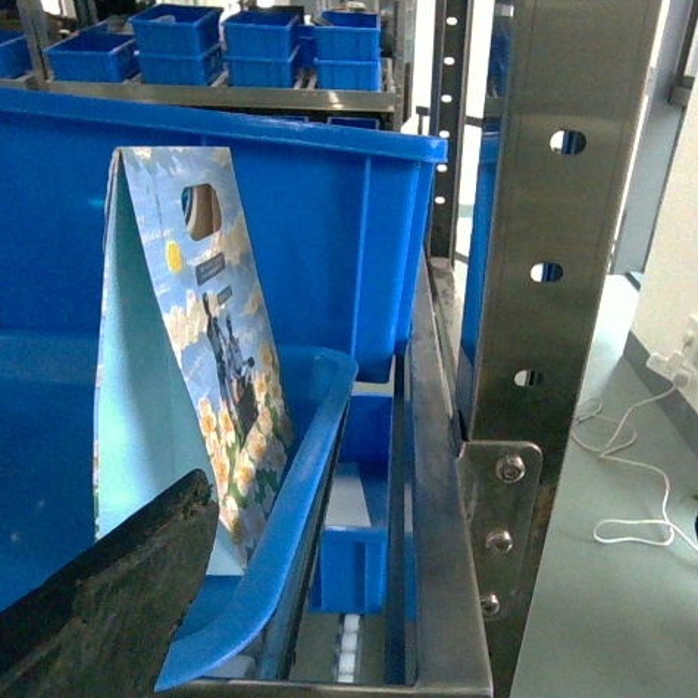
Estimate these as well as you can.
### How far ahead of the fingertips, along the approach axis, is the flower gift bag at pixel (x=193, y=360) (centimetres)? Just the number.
9.4

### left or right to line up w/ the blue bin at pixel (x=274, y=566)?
left

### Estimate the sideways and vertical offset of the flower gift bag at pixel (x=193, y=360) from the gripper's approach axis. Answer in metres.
left 0.083 / down 0.029

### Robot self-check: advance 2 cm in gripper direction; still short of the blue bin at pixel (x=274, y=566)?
yes

